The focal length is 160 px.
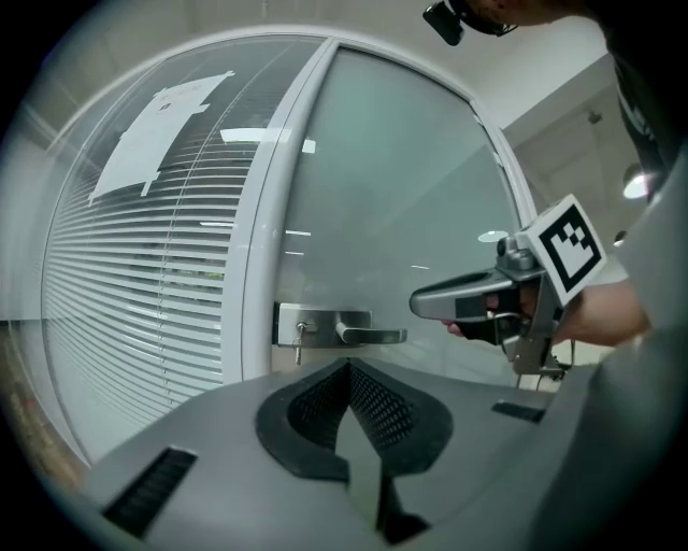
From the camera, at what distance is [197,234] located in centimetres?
21.9

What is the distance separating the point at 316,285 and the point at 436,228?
1.045 feet

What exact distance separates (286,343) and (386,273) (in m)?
0.22

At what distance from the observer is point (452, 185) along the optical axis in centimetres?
39.9

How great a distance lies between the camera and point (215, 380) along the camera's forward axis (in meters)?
0.20

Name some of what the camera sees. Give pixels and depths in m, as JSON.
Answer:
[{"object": "lock plate", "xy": [303, 324], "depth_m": 0.249}]

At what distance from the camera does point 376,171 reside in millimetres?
345

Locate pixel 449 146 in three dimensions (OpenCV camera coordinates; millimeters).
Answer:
(377, -463, 430)

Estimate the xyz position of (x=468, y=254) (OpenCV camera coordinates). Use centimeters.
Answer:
(33.6, -5.8, 37.8)

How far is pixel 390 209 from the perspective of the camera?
339 millimetres

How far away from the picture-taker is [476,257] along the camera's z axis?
0.39 metres

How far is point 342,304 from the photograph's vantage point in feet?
0.96

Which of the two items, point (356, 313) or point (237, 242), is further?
point (356, 313)

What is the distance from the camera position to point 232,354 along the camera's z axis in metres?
0.20

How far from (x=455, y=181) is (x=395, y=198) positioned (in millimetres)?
262

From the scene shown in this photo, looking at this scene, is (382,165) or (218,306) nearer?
(218,306)

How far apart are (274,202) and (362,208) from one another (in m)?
0.17

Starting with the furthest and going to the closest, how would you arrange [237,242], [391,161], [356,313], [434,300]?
[391,161], [356,313], [237,242], [434,300]
